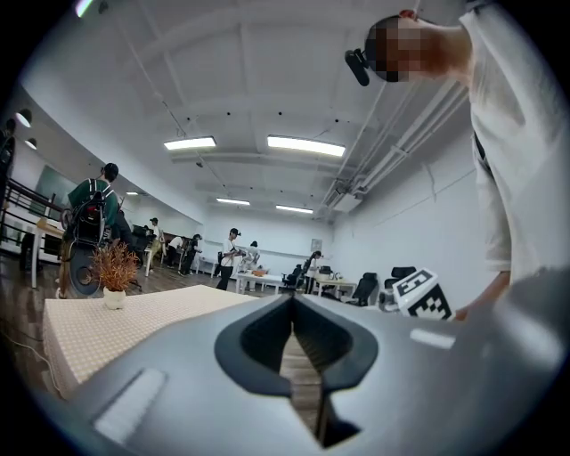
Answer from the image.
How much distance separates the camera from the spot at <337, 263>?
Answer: 450.3 cm
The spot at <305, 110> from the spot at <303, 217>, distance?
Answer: 393.8 cm
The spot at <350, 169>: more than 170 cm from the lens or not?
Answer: yes
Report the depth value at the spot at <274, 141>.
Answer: 180.6 cm
